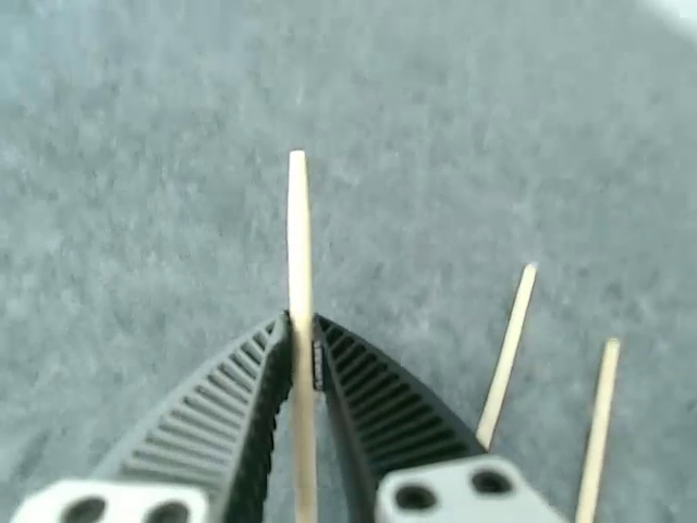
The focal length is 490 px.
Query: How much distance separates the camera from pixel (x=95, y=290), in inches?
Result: 7.8 inches.
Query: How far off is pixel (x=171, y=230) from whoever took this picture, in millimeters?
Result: Estimated at 215 millimeters.
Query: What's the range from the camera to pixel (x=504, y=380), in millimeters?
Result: Looks like 211 millimeters.
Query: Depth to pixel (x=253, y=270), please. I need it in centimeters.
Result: 21.3 centimeters, roughly.
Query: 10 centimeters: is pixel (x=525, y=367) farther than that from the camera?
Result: Yep.
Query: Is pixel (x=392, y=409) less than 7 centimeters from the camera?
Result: Nope.
